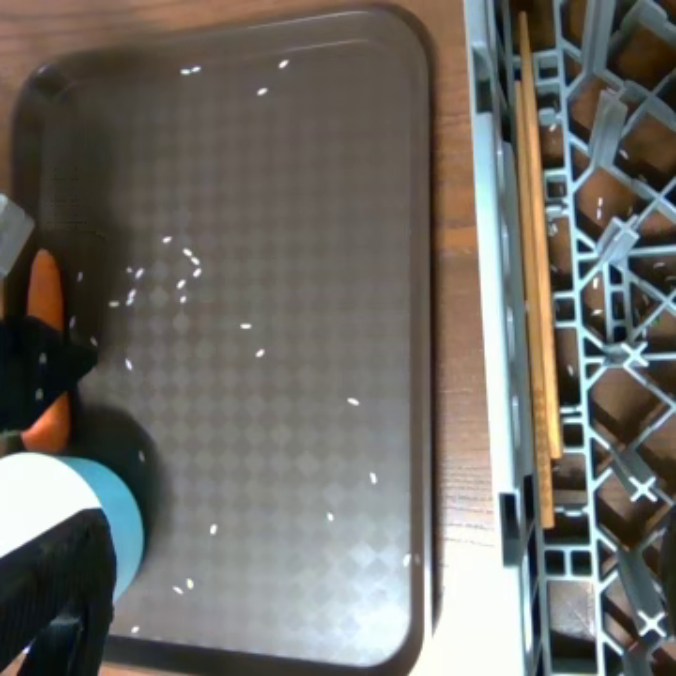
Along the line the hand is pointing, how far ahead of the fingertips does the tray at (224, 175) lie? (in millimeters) ~330 millimeters.
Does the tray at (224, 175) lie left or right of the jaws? Left.
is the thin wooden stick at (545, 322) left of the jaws No.
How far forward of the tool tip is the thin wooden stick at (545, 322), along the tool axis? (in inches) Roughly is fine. ~9 inches.
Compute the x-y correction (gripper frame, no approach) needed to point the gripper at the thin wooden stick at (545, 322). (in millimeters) 78 millimeters to the right and 54 millimeters down.
